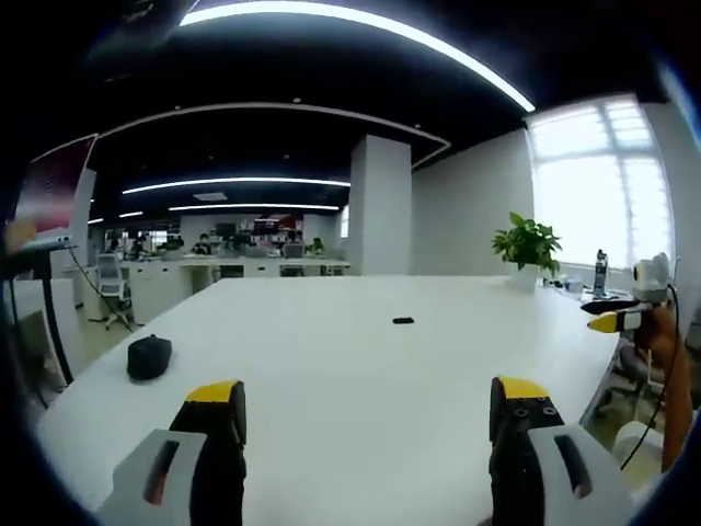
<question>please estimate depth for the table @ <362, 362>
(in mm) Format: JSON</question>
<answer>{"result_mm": 279}</answer>
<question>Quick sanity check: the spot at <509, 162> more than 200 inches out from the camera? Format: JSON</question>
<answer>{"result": false}</answer>
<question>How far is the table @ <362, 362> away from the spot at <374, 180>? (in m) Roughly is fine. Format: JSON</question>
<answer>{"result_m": 2.99}</answer>
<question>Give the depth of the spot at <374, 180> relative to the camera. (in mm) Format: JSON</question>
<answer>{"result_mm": 2923}</answer>
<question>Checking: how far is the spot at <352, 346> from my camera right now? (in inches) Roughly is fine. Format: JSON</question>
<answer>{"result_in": 13}</answer>
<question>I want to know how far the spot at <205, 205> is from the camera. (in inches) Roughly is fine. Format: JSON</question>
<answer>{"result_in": 173}</answer>
